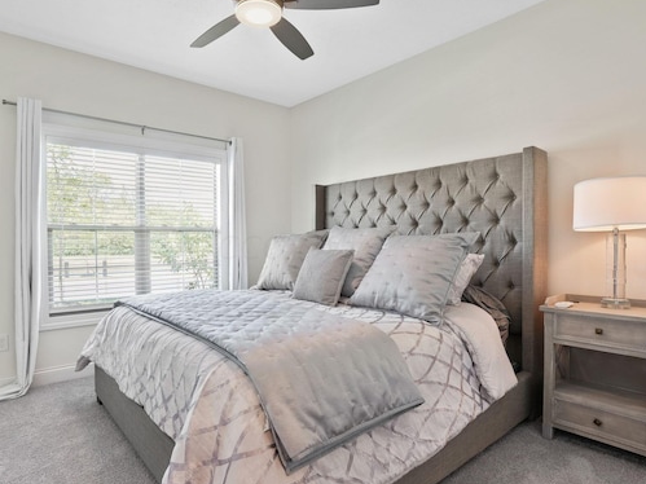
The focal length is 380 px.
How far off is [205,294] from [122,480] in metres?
1.14

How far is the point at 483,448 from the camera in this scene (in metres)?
2.02

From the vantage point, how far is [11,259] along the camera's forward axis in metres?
2.77

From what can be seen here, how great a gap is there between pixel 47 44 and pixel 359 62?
2.55 metres

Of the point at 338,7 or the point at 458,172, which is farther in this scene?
the point at 458,172

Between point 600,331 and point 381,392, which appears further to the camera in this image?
point 600,331

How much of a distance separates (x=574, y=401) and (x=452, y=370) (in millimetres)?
811

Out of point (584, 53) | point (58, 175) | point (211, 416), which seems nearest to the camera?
point (211, 416)

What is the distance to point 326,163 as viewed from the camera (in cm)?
410

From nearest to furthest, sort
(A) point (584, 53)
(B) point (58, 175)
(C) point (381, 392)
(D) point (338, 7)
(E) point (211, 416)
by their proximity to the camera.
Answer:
(E) point (211, 416), (C) point (381, 392), (D) point (338, 7), (A) point (584, 53), (B) point (58, 175)

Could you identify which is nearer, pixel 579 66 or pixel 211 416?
pixel 211 416

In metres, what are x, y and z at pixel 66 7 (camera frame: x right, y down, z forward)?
(-1.72, -1.57, 2.46)

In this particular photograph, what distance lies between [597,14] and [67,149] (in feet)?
12.6

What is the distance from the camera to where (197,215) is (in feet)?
12.6

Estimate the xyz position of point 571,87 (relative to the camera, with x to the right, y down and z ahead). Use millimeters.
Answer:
(1536, -960, 2479)

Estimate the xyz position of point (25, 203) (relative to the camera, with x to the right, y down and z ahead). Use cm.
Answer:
(-225, -29, 274)

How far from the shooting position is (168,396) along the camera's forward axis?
1.49 m

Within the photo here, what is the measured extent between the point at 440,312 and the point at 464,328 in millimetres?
142

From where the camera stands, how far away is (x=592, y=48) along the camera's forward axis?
7.89 ft

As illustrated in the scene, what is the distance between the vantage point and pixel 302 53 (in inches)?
96.6

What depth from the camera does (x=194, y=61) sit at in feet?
10.7

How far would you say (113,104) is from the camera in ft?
10.7

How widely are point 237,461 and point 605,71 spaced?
2.82m
